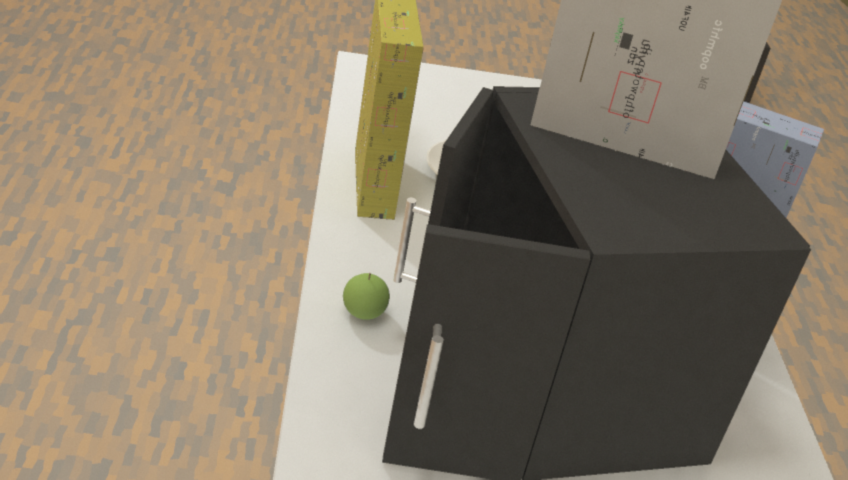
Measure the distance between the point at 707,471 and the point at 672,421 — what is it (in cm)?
10.5

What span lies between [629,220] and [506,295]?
5.85 inches

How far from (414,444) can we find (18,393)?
1526 millimetres

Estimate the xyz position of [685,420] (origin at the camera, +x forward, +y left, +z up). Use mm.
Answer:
(1142, -293, -202)

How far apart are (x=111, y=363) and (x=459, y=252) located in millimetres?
1704

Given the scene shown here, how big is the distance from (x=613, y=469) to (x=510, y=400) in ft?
0.627

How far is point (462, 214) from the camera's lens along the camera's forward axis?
126.8cm

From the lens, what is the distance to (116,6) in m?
4.011

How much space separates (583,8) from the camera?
1053mm

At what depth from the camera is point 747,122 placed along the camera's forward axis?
4.139 ft

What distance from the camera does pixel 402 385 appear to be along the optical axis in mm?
1056

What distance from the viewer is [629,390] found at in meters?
1.087

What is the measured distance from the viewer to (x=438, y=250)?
0.954 meters

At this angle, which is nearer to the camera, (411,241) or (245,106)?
(411,241)

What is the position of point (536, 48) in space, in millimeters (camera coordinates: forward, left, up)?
(4308, -475, 809)

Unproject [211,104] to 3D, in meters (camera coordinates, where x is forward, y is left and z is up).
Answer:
(3.508, 0.731, 0.466)

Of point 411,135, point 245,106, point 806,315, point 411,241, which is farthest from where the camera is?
point 245,106

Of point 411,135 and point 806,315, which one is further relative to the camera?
point 806,315

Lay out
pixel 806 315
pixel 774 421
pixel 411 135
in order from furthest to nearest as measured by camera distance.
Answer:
pixel 806 315 > pixel 411 135 > pixel 774 421

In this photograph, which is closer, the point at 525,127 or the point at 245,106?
the point at 525,127

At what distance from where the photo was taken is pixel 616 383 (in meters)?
1.075

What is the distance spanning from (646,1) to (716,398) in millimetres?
440

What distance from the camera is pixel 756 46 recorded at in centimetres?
101.8
